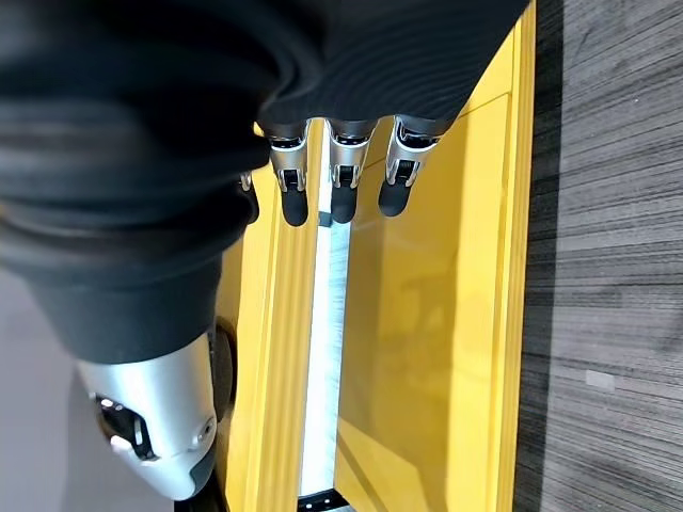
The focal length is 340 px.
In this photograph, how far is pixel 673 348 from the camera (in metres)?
0.43

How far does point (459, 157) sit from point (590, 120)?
0.22 m

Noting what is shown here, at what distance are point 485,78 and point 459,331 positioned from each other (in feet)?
1.23

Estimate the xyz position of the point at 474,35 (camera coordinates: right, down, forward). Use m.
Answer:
(0.028, -0.044, 0.063)

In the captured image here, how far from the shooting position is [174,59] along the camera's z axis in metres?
0.04

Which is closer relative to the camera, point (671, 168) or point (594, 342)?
point (671, 168)

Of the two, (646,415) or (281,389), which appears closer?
(281,389)

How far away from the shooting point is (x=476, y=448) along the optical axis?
18.86 inches

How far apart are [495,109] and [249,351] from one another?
1.533 ft

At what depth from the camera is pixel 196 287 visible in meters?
0.07

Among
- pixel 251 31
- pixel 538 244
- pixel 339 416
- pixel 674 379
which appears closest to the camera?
pixel 251 31

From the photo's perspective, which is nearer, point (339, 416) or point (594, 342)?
point (594, 342)

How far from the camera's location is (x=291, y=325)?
283 mm

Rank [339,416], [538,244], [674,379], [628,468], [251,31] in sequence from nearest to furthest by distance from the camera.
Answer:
[251,31], [674,379], [628,468], [538,244], [339,416]

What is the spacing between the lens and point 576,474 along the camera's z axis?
0.53 m

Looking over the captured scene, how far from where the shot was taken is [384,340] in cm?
67.5

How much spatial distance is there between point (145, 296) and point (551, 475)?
0.72 metres

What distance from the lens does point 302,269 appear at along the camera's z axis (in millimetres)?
284

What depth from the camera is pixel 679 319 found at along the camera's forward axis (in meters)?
0.43

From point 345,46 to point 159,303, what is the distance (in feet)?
0.19

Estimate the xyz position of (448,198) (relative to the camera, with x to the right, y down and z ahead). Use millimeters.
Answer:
(200, -118, 544)

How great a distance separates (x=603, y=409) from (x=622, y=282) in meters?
0.19

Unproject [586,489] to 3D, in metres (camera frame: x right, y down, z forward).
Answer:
(0.402, 0.334, 0.513)
